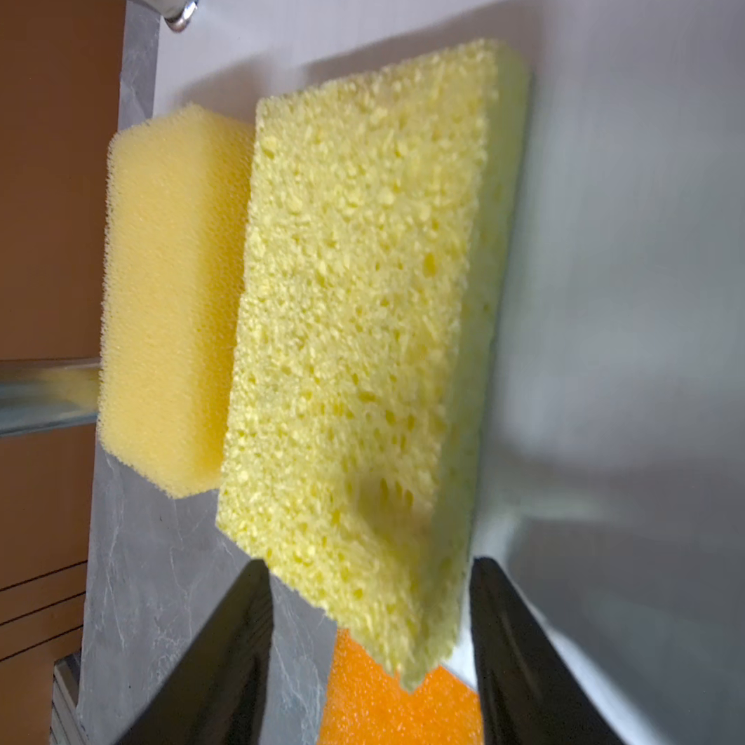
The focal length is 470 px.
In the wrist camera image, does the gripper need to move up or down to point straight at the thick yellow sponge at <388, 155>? Up.
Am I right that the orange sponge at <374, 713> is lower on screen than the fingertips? Yes.
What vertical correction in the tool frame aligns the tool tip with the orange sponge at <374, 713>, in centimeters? 12.6 cm down.
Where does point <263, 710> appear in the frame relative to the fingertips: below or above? Below.
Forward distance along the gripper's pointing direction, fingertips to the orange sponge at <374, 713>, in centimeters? Around 3.7 cm.
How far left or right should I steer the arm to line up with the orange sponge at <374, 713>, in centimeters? 0.3 cm right.
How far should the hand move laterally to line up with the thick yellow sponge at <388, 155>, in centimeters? 0.5 cm right.
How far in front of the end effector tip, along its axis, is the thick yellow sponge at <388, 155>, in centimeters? Around 4.6 cm.
